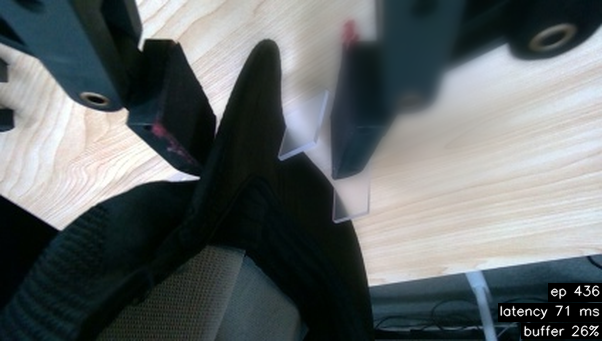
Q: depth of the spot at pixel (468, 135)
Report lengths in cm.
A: I'd estimate 22.8 cm.
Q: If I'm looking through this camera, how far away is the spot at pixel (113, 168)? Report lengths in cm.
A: Around 33.5 cm.
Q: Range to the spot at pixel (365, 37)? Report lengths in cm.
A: I'd say 19.6 cm.
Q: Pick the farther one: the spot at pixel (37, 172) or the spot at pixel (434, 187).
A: Looks like the spot at pixel (37, 172).
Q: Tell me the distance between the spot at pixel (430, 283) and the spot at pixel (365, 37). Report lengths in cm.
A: Best guess: 159.5 cm.
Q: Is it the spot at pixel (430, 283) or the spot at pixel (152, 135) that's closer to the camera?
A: the spot at pixel (152, 135)
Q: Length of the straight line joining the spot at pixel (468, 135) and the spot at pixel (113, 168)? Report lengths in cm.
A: Best guess: 34.8 cm.
